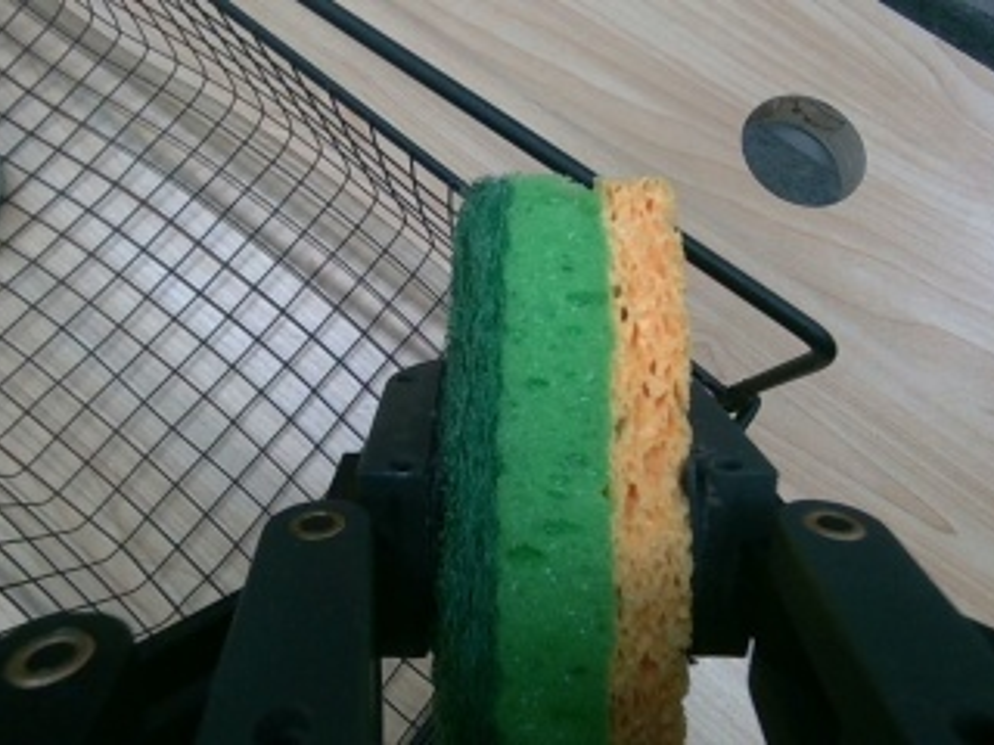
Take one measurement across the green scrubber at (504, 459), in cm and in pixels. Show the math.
Actual span ≈ 1.9 cm
Edge pixels: (443, 458), (608, 461)
Span in the image = √((608 − 443)² + (461 − 458)²) = 165 px
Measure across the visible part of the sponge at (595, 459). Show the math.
Actual span ≈ 2.6 cm
Edge pixels: (442, 459), (681, 459)
Span in the image = 681 − 442 = 239 px
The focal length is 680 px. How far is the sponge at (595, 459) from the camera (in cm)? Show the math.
Distance = focal length × actual span ÷ span in the image = 680 × 2.6 ÷ 239 = 7.4 cm
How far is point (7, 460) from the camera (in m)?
0.210
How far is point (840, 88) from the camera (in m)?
0.269
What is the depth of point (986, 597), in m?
0.220
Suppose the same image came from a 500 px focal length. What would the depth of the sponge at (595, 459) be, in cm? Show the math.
Distance = focal length × actual span ÷ span in the image = 500 × 2.6 ÷ 239 = 5.4 cm
